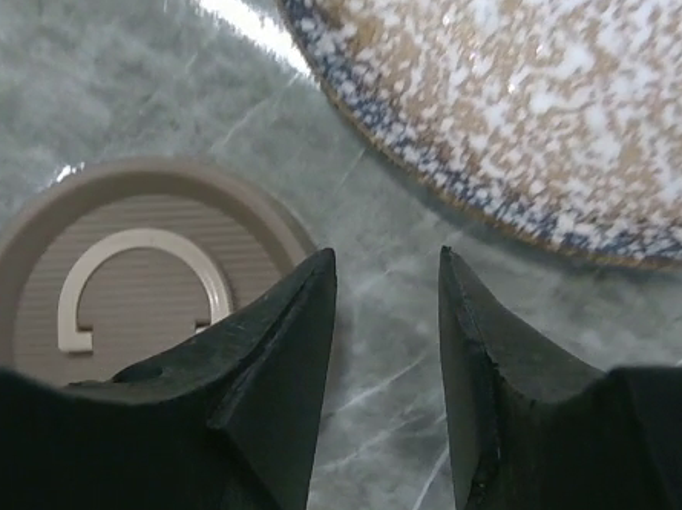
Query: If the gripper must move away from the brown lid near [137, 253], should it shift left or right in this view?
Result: Right
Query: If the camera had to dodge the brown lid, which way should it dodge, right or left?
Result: Right
